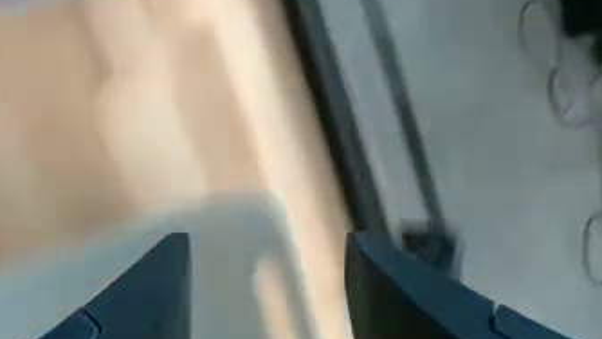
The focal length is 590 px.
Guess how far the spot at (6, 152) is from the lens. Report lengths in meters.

0.253

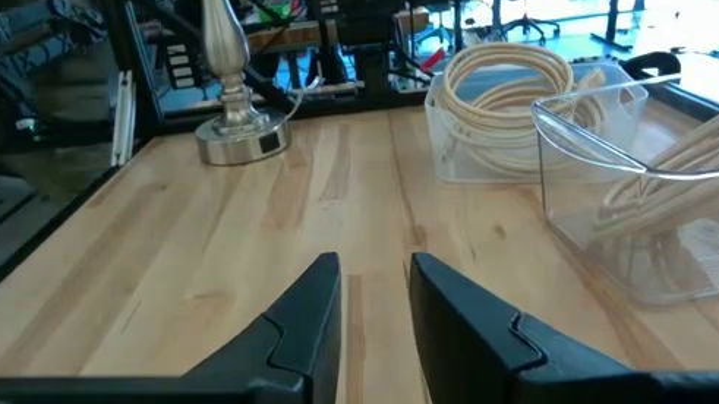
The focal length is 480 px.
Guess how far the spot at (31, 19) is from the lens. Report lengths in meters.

0.781

